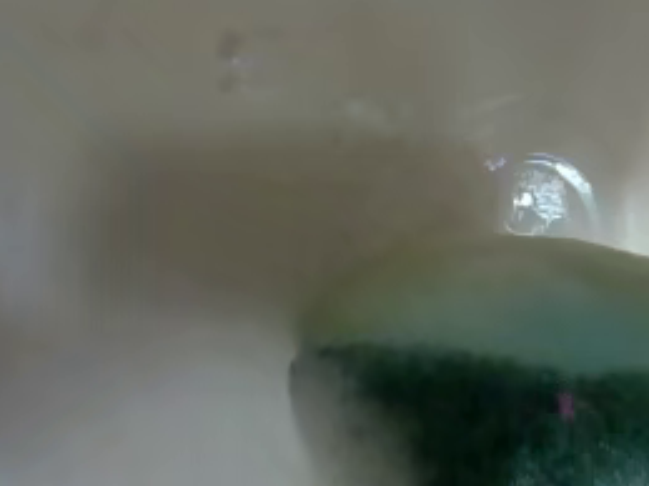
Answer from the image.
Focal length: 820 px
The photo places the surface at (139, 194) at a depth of 83 mm.
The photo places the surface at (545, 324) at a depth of 83 mm.
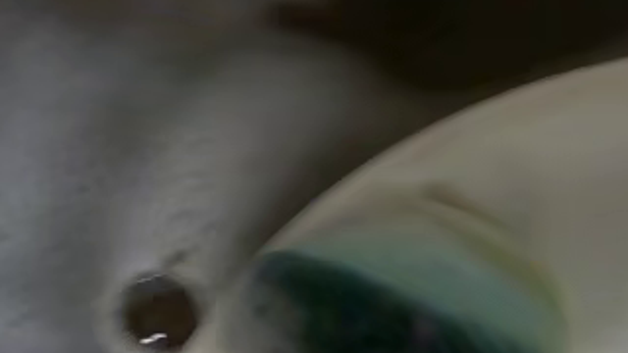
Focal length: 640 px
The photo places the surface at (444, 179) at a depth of 97 mm.
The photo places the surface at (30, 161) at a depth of 125 mm.
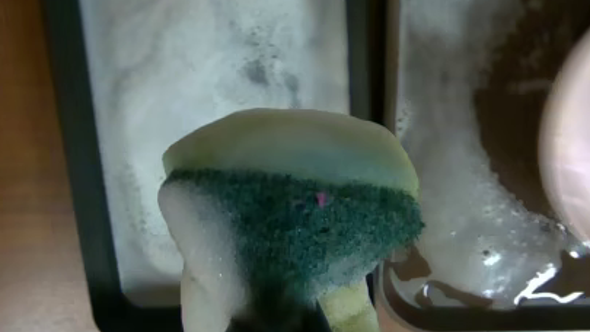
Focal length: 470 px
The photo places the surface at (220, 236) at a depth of 90 mm.
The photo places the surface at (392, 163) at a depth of 101 mm.
